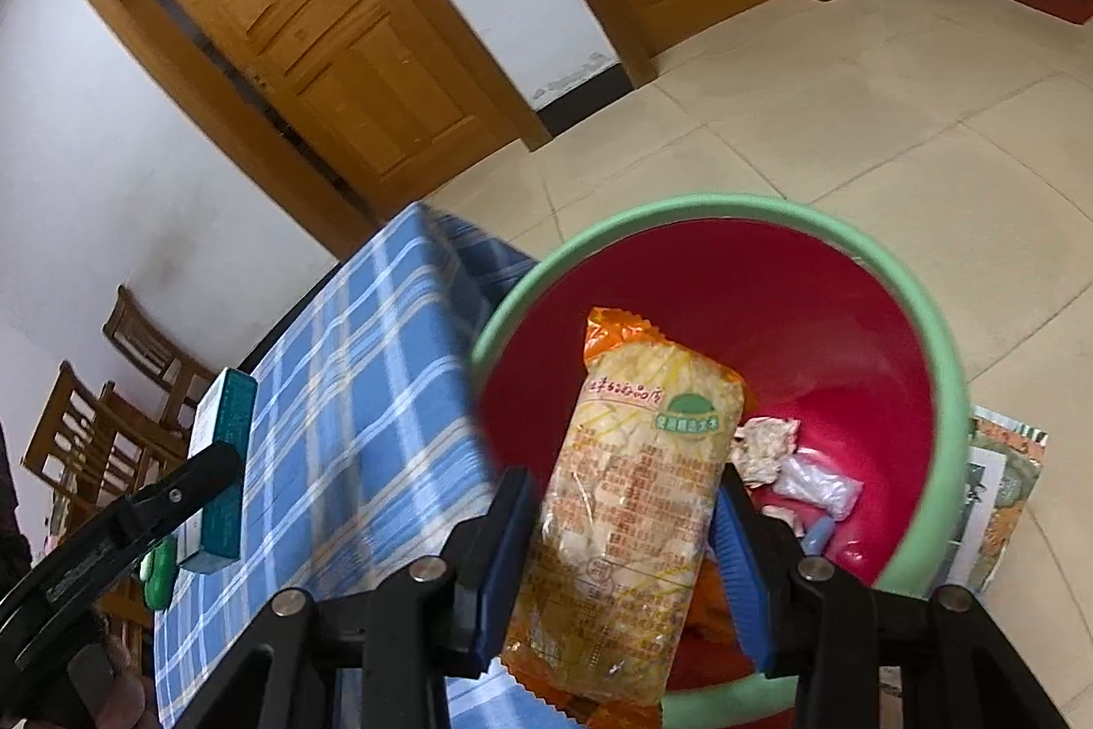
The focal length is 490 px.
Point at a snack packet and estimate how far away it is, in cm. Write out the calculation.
Location: (618, 542)
Endpoints: (541, 506), (703, 548)
Span in the image = sqrt((703 - 541)**2 + (548 - 506)**2) = 167 px
Physical span ~ 3.8 cm
Distance from the camera = focal length * physical span / span in the image = 490 * 3.8 / 167 = 11.1 cm
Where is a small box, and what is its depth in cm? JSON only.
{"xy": [225, 412], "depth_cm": 17.3}
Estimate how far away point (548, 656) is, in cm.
9.5
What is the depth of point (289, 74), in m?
1.380
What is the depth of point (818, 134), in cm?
103.1
